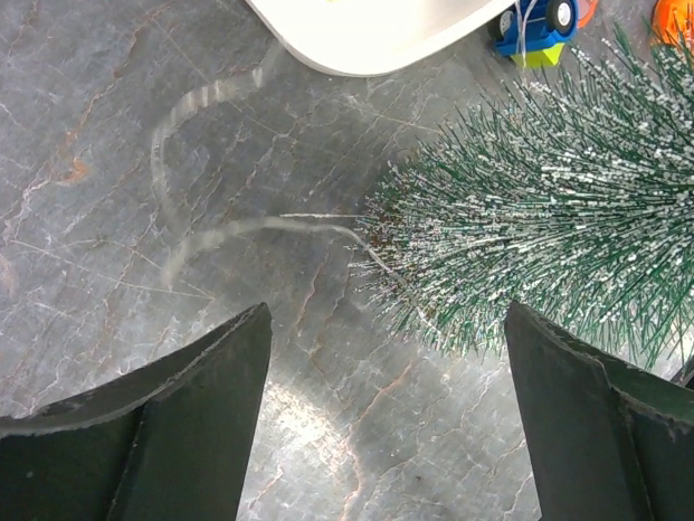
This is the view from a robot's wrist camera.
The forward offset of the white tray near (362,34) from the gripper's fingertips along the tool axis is 10.9 in.
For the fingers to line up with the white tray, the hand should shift 0.8 in left.
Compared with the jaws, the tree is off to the right.
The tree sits 5.8 in from the camera.
